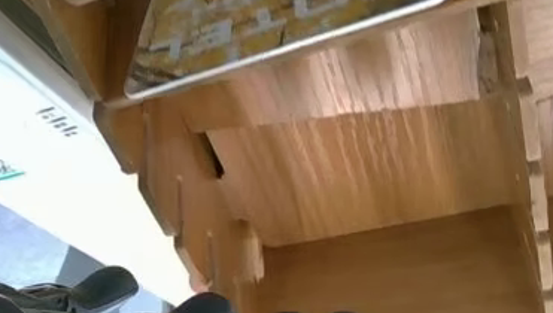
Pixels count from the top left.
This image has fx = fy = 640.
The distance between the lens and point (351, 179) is 23.5 cm.
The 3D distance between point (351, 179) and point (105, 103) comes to 10.8 cm.
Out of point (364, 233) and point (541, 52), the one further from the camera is point (364, 233).
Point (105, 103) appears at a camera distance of 15.5 cm.
